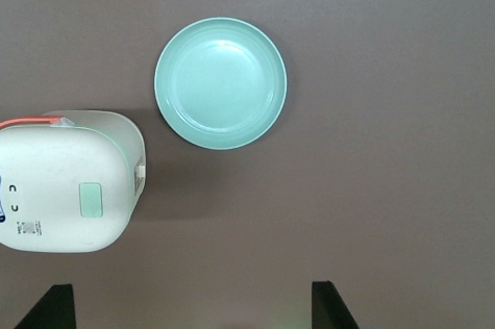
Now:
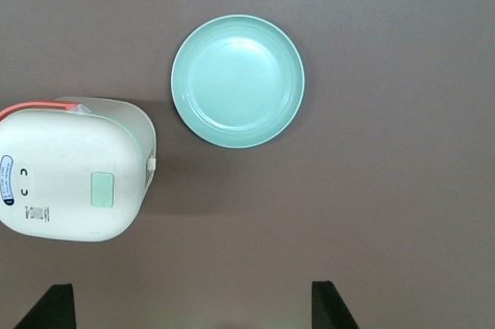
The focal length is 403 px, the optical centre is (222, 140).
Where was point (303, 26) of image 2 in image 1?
[281, 24]
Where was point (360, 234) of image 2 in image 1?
[355, 226]
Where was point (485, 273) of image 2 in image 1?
[483, 256]
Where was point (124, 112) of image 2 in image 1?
[109, 122]
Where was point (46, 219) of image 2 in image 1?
[38, 233]
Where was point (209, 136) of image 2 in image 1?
[197, 140]
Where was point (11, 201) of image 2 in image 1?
[3, 218]
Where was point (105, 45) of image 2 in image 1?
[88, 57]
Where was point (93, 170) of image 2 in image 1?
[80, 181]
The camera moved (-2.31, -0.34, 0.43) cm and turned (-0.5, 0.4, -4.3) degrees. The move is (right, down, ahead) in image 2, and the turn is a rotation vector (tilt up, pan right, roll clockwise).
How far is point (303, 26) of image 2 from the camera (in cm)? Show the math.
In image 1: (281, 24)
Lens distortion: small
Corrected for the turn = (281, 24) rotated by (0.5, -0.4, 4.3) degrees = (287, 25)
Shift in x = 287 − 303 = -16 px
Pixels from centre = 287 − 222 = 65 px
Depth = (focal length × move right − pixels from centre × move ahead) / shift = (403 × (-2.31) − 65 × 0.43) / (-16) = (-930.93 − 27.95) / (-16) = -958.88 / (-16) = 59.9 cm
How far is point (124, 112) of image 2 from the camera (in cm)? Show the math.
In image 1: (109, 122)
Lens distortion: small
Corrected for the turn = (109, 122) rotated by (0.5, -0.4, 4.3) degrees = (108, 110)
Shift in x = 108 − 124 = -16 px
Pixels from centre = 108 − 222 = -114 px
Depth = (focal length × move right − pixels from centre × move ahead) / shift = (403 × (-2.31) − (-114) × 0.43) / (-16) = (-930.93 − (-49.02)) / (-16) = -881.91 / (-16) = 55.1 cm
